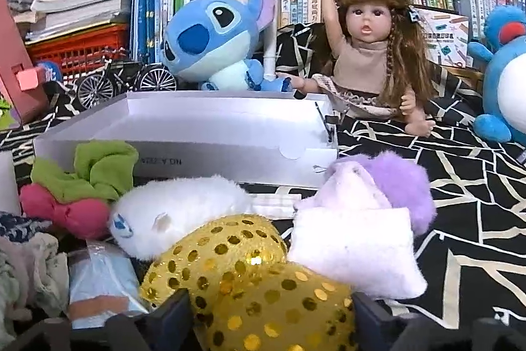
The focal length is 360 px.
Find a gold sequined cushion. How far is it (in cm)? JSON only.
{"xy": [281, 333], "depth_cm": 13.1}
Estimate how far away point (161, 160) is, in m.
0.30
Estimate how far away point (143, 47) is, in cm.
57.9
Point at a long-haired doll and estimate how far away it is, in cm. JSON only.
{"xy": [376, 42], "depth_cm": 46.8}
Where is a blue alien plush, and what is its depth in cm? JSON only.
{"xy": [210, 40], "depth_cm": 45.7}
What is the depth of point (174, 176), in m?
0.31
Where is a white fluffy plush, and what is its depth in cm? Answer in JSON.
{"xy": [159, 212], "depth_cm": 20.5}
